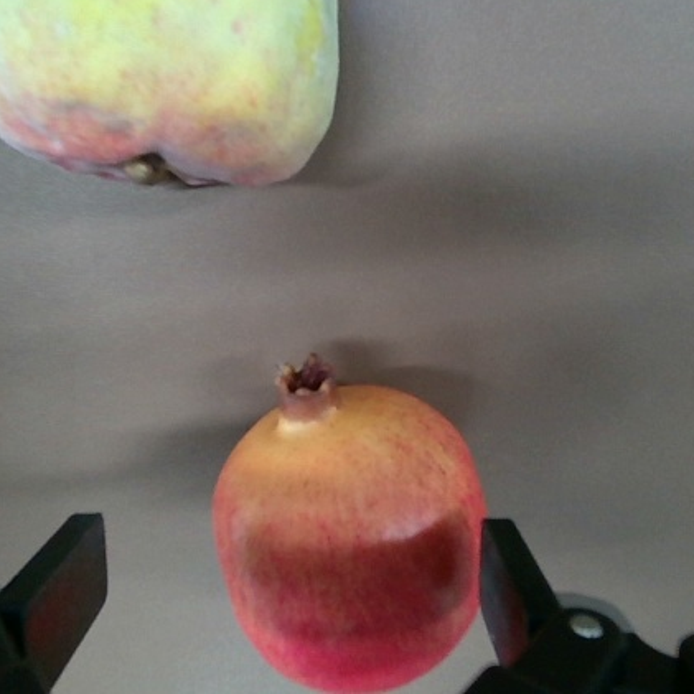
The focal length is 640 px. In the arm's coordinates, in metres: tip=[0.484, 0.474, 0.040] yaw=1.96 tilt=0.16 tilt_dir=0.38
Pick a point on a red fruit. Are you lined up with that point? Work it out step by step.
Red fruit: at (348, 508)
Going straight down, the gripper lands at: (298, 533)
Error right in the picture ≈ 0.013 m
Error up in the picture ≈ 0.018 m
Picture right, in the arm's axes = (cos(yaw), sin(yaw)) = (cos(1.96), sin(1.96)) = (-0.379, 0.925)
Picture up, in the arm's axes = (-sin(yaw), cos(yaw)) = (-0.925, -0.379)
Move = error right × picture right + error up × picture up = 0.013 × (-0.379, 0.925) + 0.018 × (-0.925, -0.379) = (-0.022, 0.005) m
Goal = tip + move = (0.484, 0.474) + (-0.022, 0.005) = (0.462, 0.479) m
Distance to move = √((-0.022)² + 0.005²) = 0.023 m
Lined up (within 0.02 m)? 0.023 ≥ 0.02, so no
